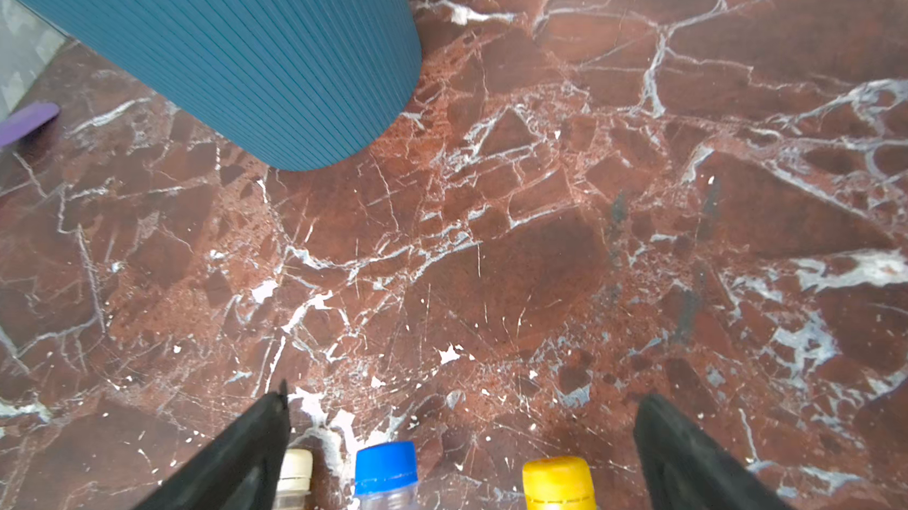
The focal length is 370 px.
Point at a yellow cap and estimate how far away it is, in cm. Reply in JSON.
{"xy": [558, 481], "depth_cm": 15.4}
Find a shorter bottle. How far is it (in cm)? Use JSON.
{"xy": [385, 463], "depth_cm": 17.4}
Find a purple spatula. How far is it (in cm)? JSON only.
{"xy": [35, 114], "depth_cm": 48.2}
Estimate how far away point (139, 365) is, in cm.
28.5
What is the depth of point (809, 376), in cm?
18.0
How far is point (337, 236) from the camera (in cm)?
28.7
